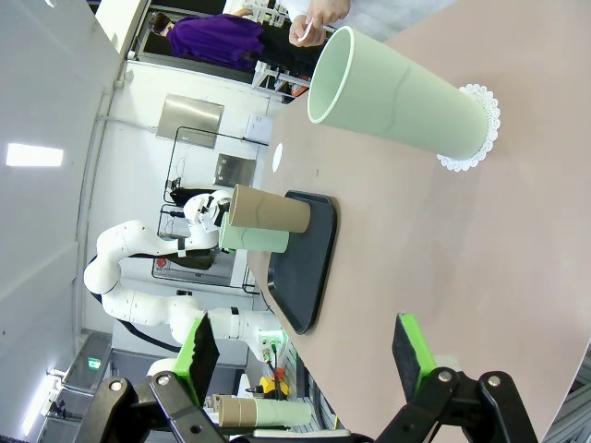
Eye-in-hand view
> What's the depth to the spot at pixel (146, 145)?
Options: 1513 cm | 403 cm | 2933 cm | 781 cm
403 cm
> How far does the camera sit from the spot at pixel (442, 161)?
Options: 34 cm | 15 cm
34 cm
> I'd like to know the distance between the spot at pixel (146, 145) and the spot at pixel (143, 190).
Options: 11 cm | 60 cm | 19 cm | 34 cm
60 cm
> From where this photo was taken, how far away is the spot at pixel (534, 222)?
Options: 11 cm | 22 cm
22 cm
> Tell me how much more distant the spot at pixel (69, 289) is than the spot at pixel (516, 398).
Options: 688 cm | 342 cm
342 cm
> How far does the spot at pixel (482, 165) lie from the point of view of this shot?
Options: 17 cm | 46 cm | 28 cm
28 cm
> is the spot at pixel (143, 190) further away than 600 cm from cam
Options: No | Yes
No
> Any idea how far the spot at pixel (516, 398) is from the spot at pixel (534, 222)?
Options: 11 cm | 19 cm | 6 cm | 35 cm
19 cm
